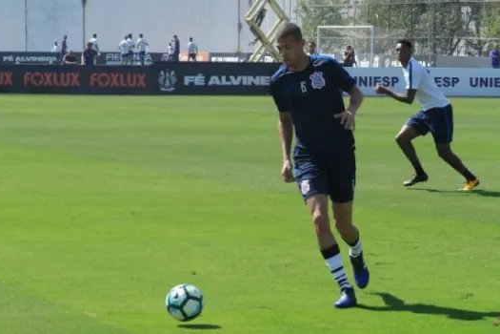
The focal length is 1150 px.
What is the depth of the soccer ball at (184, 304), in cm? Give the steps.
Endpoints: (165, 302), (203, 302)
Physical span ≈ 26.4 cm
Span in pixels = 203 − 165 = 38 px
Distance = focal length × physical span / span in pixels = 1150 × 26.4 / 38 = 798.9 cm
